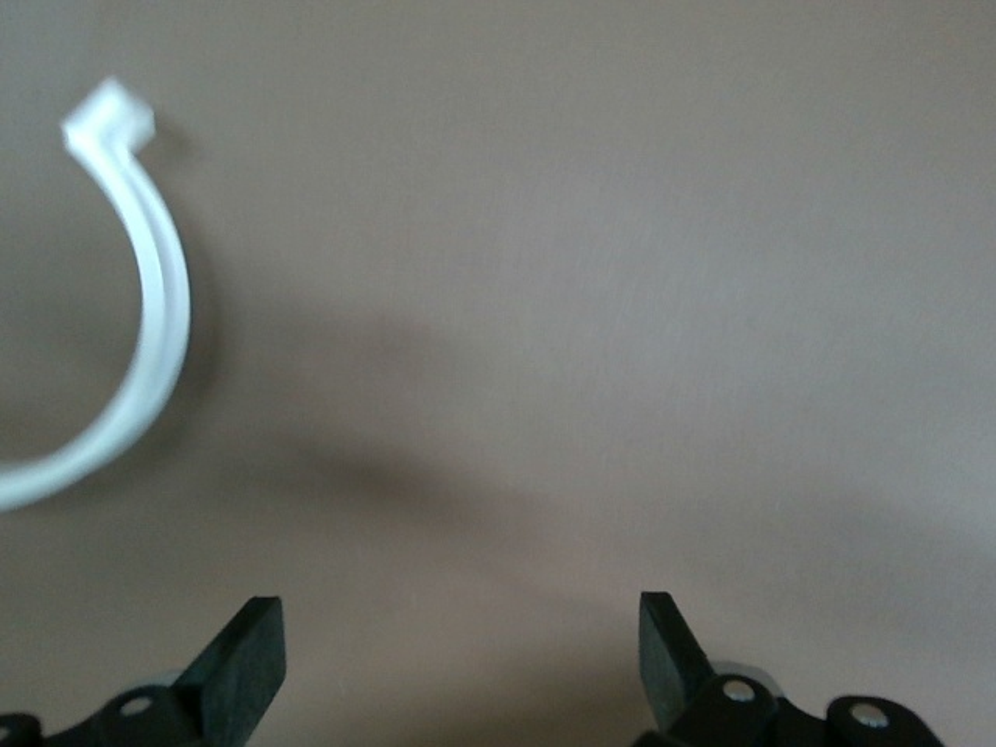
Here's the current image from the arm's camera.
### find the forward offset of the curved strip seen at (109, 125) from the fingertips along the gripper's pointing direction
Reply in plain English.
Projected onto the approach axis, the distance from the fingertips to the curved strip seen at (109, 125) comes to 6.8cm.

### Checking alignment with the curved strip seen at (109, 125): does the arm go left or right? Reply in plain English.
With respect to the fingers, the curved strip seen at (109, 125) is located on the left.

